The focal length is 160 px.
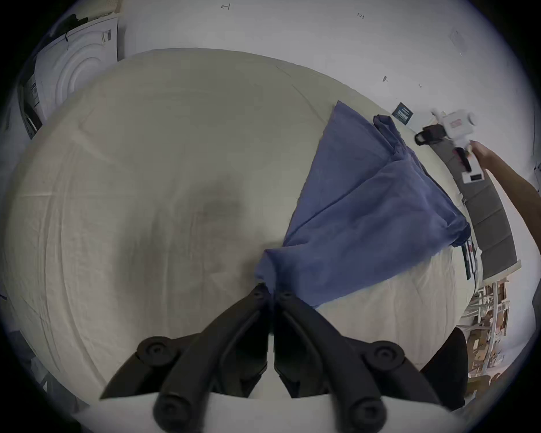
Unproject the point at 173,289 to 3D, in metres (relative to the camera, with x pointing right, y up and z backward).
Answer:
(-0.068, -0.051, -0.094)

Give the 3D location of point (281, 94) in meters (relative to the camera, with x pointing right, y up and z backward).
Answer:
(0.021, 0.237, -0.260)

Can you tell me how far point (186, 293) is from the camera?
96 millimetres

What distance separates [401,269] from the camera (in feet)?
0.497

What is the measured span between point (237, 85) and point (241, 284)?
1.063 ft

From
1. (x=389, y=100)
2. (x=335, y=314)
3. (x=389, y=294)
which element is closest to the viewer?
(x=335, y=314)

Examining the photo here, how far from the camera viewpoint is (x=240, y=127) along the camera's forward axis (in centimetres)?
17.8

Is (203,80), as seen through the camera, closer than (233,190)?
No

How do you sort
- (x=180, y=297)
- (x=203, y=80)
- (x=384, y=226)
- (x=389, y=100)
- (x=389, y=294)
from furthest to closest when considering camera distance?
(x=389, y=100)
(x=203, y=80)
(x=384, y=226)
(x=389, y=294)
(x=180, y=297)

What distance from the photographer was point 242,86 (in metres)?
0.240

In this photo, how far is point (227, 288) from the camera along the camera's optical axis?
0.106 m

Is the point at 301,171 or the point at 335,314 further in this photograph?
the point at 301,171

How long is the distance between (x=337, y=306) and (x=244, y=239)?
100 mm

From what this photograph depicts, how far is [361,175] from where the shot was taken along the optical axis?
20.9 cm

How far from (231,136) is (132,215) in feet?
0.426

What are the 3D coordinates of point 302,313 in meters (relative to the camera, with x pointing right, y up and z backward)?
(0.016, -0.048, -0.071)

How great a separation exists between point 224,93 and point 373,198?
276 mm

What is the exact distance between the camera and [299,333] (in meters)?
0.061

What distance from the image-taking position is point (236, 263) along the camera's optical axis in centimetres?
11.5

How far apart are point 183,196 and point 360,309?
19.0 centimetres

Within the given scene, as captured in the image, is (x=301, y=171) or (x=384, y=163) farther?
(x=384, y=163)

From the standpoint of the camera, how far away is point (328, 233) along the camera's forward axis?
0.151m

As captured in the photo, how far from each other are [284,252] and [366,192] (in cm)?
14.3
